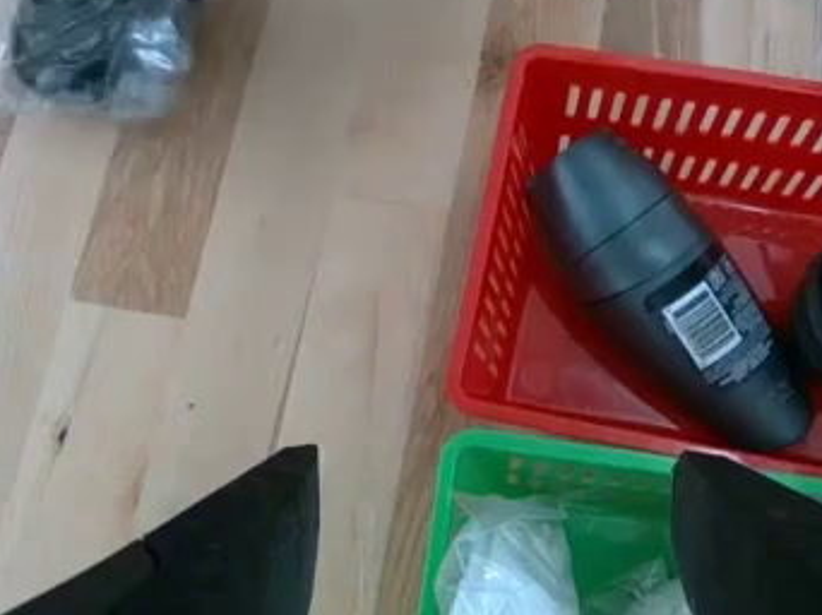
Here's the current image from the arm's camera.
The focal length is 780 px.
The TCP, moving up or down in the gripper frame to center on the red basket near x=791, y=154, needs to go 25 mm up.
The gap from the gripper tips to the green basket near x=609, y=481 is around 115 mm.
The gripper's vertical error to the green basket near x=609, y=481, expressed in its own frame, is 56 mm down.
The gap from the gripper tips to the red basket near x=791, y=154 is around 189 mm.
